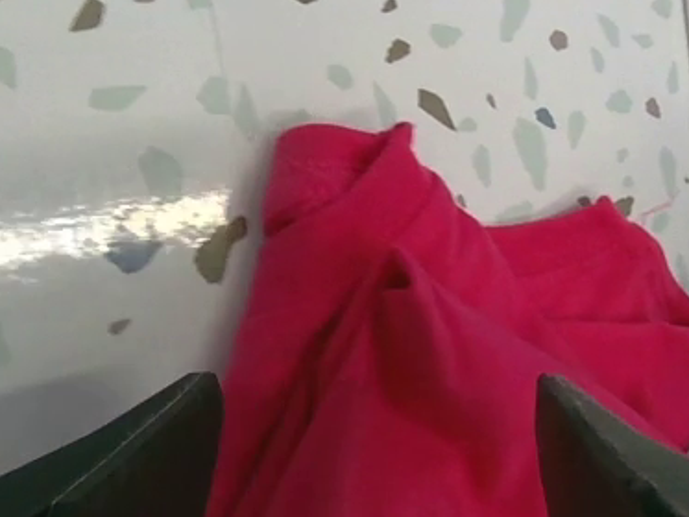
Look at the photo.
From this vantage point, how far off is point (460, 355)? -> I'd estimate 19.1 cm.
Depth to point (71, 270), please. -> Approximately 16.8 cm.
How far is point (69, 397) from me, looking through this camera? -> The depth is 16.7 cm.
